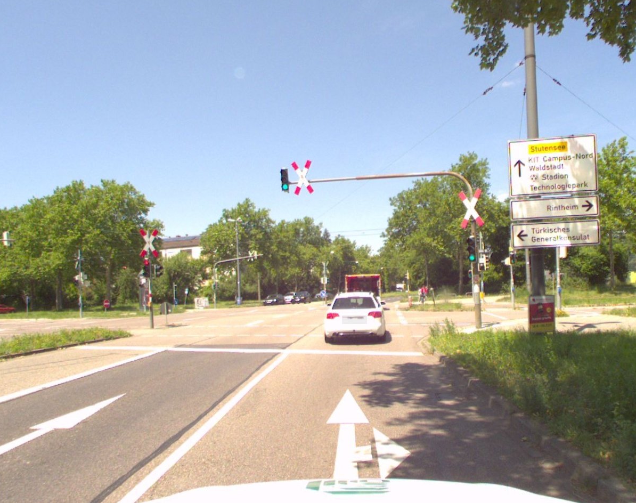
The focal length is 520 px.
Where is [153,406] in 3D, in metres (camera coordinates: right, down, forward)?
(-2.21, 2.07, 6.96)

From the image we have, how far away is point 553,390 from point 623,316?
14.5 m

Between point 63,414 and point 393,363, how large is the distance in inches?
235

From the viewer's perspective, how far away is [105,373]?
33.1 ft

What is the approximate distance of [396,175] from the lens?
18471 millimetres

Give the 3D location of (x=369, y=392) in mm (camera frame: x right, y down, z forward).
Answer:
(761, 2019, 7343)

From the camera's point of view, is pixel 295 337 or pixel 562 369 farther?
pixel 295 337

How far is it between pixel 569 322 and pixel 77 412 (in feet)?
50.9

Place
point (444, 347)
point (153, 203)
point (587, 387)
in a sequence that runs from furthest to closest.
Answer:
point (153, 203), point (444, 347), point (587, 387)

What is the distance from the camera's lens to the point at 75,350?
1494 cm

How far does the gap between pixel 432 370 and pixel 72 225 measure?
65.5 m

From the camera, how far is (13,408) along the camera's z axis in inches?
280

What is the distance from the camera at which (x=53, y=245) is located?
6906 cm

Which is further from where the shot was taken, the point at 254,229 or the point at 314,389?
the point at 254,229

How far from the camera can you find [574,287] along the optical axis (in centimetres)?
5212

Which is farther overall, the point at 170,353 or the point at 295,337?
the point at 295,337

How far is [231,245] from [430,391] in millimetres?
70189

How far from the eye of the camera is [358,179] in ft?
62.7

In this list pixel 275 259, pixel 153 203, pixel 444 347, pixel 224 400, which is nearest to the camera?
pixel 224 400

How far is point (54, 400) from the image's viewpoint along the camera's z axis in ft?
25.3

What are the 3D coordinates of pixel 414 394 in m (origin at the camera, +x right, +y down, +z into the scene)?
(1.37, 2.02, 7.20)

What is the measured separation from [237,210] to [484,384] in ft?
215

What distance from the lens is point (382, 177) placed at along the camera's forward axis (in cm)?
1870
